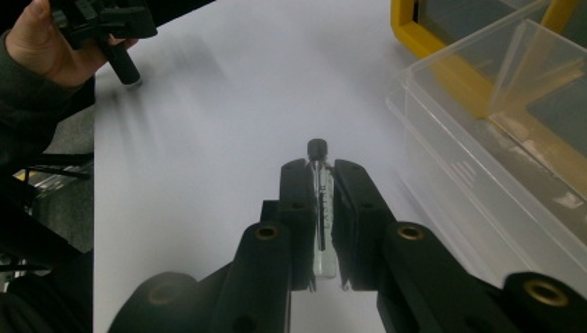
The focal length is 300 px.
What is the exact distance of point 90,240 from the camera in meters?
1.09

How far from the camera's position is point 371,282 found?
74 millimetres

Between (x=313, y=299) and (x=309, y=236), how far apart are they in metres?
0.14

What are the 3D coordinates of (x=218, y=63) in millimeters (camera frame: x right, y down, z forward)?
(-90, -124, 362)

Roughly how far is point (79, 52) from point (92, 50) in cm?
1.3

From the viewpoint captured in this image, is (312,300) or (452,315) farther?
(312,300)

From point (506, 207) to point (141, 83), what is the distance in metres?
0.40

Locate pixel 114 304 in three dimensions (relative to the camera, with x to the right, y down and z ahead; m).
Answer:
(-0.138, 0.107, 0.231)

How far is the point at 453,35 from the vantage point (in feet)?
0.79

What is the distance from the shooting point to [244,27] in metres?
0.39

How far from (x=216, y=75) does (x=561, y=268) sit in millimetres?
337

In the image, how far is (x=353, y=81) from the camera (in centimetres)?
29.3

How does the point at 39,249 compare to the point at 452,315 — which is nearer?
the point at 452,315

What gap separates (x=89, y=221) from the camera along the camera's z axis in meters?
1.14

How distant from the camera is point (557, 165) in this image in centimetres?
17.9

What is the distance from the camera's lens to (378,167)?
237mm

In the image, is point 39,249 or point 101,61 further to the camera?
point 39,249

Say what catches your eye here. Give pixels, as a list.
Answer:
- small clear vial [321,214]
- clear drawer [499,172]
